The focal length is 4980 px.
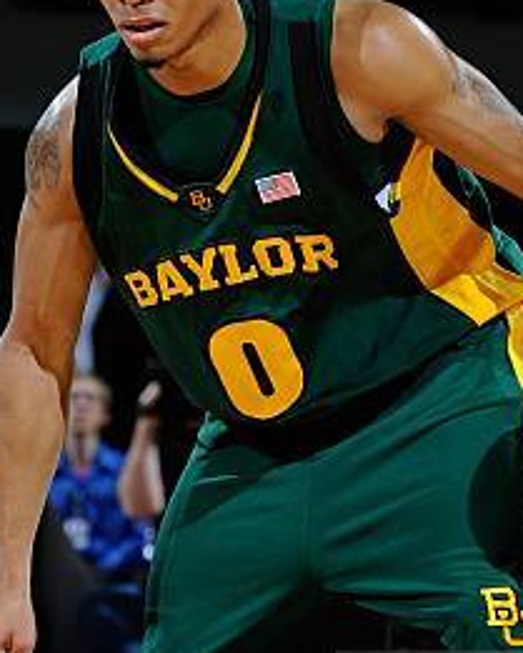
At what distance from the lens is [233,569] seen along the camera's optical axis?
7502mm

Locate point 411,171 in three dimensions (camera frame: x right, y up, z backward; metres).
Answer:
(0.23, 0.24, -7.55)

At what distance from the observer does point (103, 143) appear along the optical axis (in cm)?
756

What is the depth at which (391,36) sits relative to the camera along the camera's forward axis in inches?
289

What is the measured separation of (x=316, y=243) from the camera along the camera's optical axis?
7.44 metres

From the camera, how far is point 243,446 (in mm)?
7670

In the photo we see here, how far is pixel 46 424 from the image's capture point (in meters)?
7.68

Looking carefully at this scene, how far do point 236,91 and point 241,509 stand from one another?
0.63 meters

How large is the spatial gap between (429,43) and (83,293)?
727 mm

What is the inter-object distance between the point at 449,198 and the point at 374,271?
205 mm

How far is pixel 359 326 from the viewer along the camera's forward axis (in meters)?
7.55

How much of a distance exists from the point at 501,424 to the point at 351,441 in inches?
9.4

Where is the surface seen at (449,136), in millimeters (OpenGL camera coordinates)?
(277, 281, -7358)

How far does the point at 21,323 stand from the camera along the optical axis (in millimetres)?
7675

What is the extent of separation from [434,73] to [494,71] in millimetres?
17493

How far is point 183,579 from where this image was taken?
24.8ft

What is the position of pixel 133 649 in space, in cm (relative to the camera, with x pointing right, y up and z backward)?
(-45, -114, -1753)

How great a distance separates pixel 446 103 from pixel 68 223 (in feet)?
2.20
